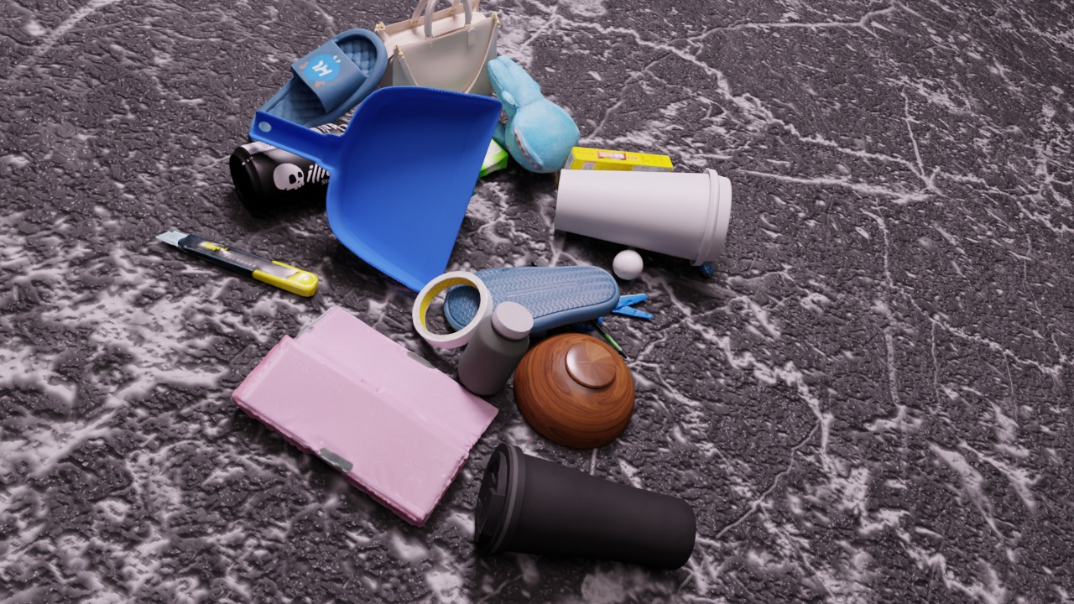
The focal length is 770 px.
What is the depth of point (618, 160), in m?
1.096
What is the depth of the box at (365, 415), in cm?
80.9
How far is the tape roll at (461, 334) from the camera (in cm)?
89.2
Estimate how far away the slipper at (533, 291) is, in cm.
92.9
